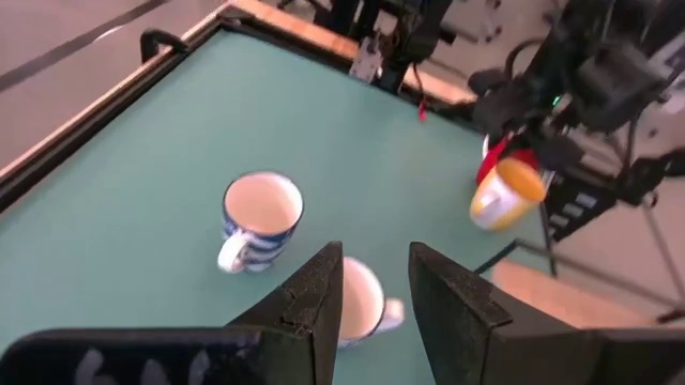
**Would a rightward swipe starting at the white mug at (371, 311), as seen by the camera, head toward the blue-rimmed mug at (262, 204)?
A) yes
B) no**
B

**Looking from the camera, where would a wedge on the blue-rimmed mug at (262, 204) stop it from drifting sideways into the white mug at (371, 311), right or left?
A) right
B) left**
A

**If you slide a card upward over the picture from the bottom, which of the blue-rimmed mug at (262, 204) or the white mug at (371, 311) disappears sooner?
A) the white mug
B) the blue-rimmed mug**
A

